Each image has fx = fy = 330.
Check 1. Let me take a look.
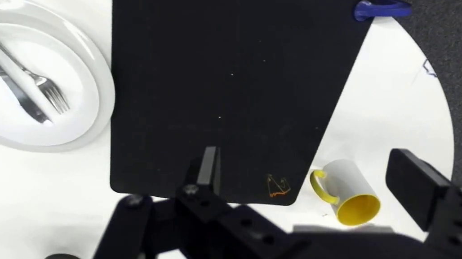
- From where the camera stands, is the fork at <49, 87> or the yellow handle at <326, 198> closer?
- The fork
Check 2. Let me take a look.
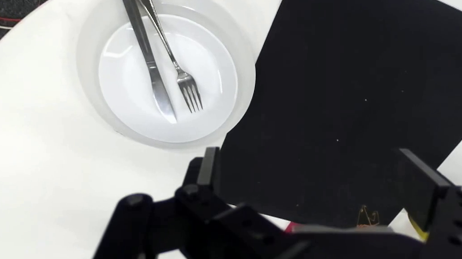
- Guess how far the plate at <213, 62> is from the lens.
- 17.5 inches
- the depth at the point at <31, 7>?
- 45.6 inches
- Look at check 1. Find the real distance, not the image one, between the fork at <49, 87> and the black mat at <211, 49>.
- 9.3 inches
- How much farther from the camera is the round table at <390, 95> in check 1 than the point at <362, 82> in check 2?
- 3.5 inches
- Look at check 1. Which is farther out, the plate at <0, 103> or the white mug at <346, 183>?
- The white mug
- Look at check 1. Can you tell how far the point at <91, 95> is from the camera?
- 19.1 inches
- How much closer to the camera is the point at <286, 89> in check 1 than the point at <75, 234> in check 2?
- 4.7 inches
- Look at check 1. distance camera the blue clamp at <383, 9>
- 18.0 inches
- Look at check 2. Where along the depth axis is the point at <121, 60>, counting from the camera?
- 17.5 inches
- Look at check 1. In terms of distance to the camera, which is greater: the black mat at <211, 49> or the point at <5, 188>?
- The point at <5, 188>
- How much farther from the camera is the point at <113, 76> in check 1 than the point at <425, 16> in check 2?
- 3.1 inches
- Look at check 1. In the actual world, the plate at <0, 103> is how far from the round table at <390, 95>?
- 24.0 inches
